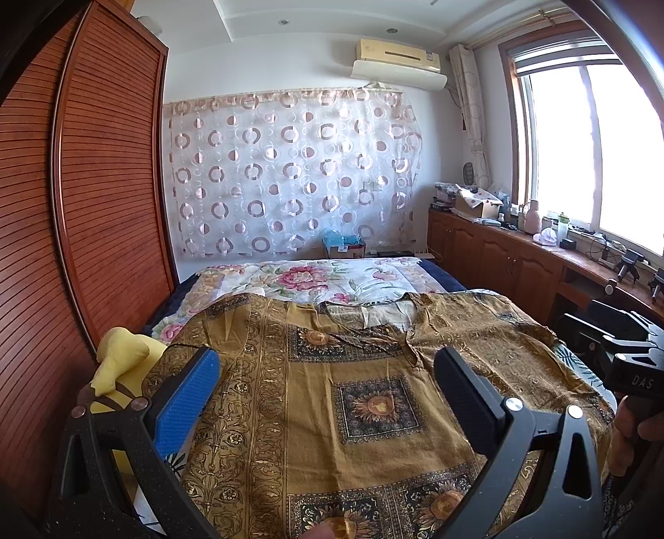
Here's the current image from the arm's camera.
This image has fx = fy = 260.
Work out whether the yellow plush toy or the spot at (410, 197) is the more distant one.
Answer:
spot at (410, 197)
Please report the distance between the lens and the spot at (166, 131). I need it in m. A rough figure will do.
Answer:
1.61
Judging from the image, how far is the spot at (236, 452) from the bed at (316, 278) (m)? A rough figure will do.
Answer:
1.08
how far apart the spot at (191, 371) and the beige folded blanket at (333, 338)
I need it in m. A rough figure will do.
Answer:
Not in this picture.
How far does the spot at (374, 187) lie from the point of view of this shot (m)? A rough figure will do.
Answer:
1.94
